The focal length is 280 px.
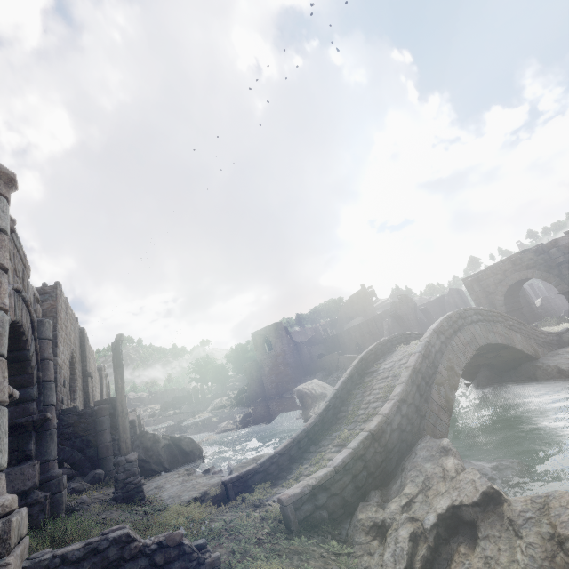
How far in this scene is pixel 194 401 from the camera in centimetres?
7806

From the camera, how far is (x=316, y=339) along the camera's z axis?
5619 centimetres

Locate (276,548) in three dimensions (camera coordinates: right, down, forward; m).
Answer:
(-0.13, 4.49, 4.83)

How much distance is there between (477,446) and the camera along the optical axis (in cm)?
1033

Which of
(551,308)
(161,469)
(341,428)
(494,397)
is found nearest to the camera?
(341,428)

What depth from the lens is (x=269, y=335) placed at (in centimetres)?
4931

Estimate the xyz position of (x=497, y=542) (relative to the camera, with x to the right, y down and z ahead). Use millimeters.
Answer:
(2852, 3459, 3811)

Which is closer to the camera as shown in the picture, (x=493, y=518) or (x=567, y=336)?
(x=493, y=518)

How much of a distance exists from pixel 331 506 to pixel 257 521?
162cm

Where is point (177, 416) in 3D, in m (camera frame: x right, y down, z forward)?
(-26.97, 33.24, 71.62)

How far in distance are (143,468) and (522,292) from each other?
37473mm

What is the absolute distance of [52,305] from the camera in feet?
41.2

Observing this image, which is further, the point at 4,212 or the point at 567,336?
the point at 567,336

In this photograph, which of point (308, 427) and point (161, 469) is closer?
point (308, 427)

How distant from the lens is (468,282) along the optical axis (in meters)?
25.1

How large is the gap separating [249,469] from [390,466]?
4.39 meters

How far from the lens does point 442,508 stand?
4.66m

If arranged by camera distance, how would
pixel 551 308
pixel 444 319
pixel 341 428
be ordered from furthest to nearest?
pixel 551 308
pixel 444 319
pixel 341 428

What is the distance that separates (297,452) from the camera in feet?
32.7

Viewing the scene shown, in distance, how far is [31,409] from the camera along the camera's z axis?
6.99 meters

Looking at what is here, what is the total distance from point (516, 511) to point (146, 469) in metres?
16.5

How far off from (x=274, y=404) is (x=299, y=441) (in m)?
34.9

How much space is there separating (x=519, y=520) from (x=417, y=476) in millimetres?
2427
